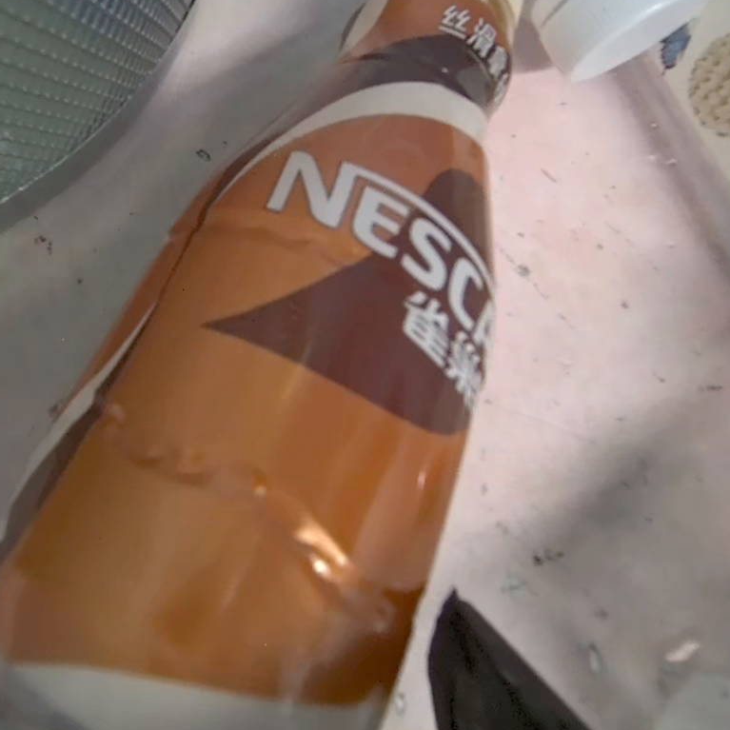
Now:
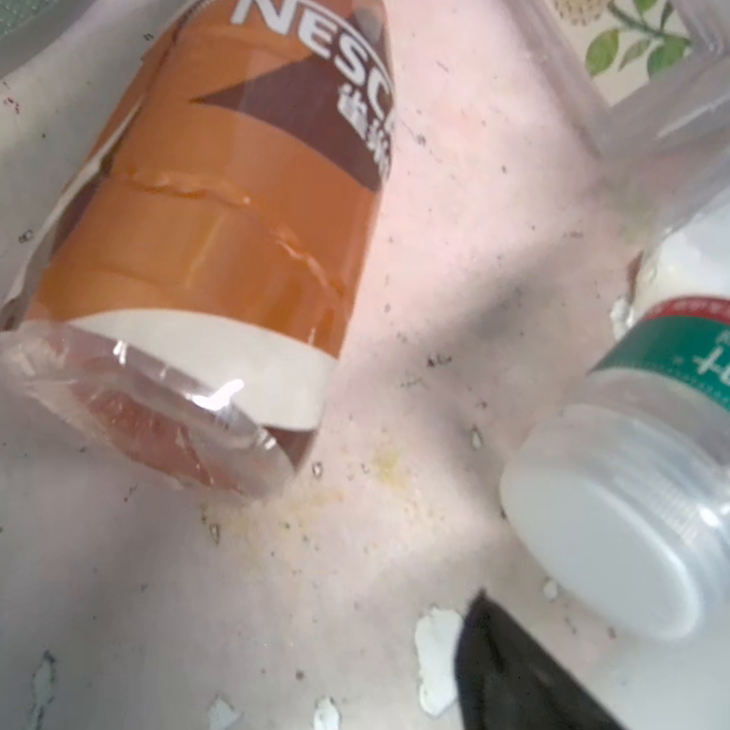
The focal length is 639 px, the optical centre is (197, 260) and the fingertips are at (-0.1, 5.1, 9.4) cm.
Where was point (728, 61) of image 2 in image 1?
out of view
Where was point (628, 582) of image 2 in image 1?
out of view
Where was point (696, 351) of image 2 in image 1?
out of view
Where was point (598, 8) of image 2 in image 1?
out of view
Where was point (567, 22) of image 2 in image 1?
[710, 132]
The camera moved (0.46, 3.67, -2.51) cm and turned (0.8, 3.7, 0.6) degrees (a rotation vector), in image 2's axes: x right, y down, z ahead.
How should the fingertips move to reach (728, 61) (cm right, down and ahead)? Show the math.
Same point in image 1: out of view, so can't triangulate
Estimated depth ≈ 15.6 cm
Right of the camera ≈ 13.0 cm
Down from the camera ≈ -4.6 cm
From the fingertips = (right, down, depth) - fingertips = (13.0, -4.6, 15.6) - (-0.1, 5.1, 9.4) = (13.1, -9.7, 6.2) cm
Between the fingers? no
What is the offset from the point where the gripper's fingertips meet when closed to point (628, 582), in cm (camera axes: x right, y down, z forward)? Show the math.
Same point in image 1: out of view, so can't triangulate
Estimated depth ≈ 12.0 cm
Right of the camera ≈ 8.1 cm
Down from the camera ≈ 5.6 cm
From the fingertips = (right, down, depth) - fingertips = (8.1, 5.6, 12.0) - (-0.1, 5.1, 9.4) = (8.2, 0.5, 2.6) cm
Between the fingers? no
